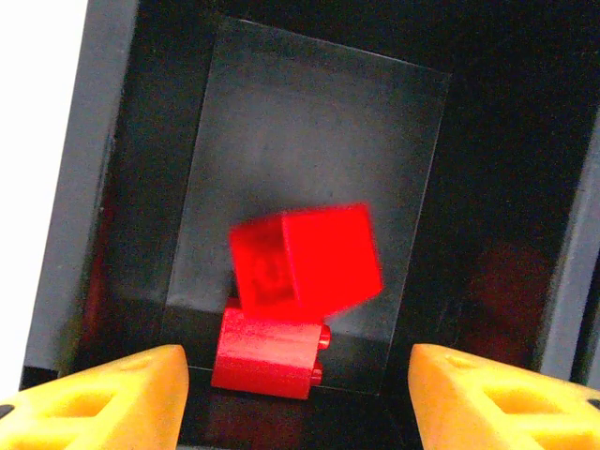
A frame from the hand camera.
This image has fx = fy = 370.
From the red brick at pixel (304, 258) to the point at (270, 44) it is 8.8 cm.
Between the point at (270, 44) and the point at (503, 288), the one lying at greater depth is the point at (270, 44).
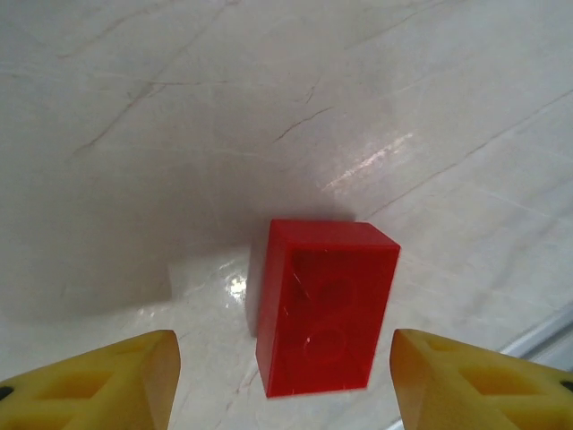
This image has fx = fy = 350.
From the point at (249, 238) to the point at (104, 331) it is 5.2 cm.
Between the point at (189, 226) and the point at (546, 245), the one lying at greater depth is the point at (546, 245).
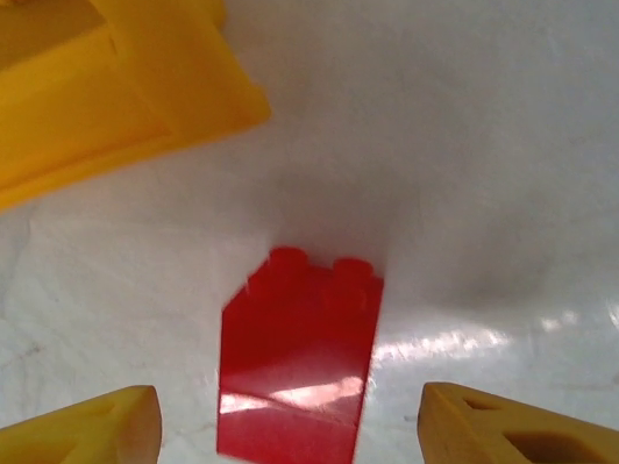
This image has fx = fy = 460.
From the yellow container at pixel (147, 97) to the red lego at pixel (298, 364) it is 5.7 cm.
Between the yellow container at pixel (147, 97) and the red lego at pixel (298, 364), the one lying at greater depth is the red lego.
